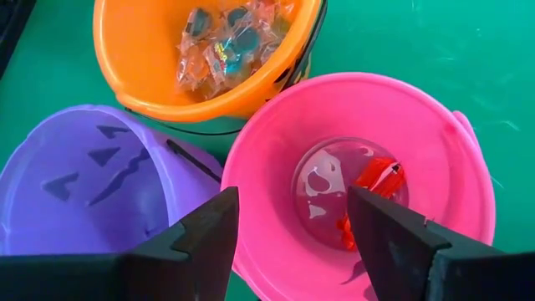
(1) To tow the pink bucket located at (x=363, y=105) toward the nearer side edge of the picture, do you pull it left?
[A] no
[B] yes
Solution: [A] no
(2) Measuring x from the photo's centre, increasing to the left, is the orange bucket located at (x=138, y=25)'s horizontal error negative or positive?
[A] positive
[B] negative
Solution: [A] positive
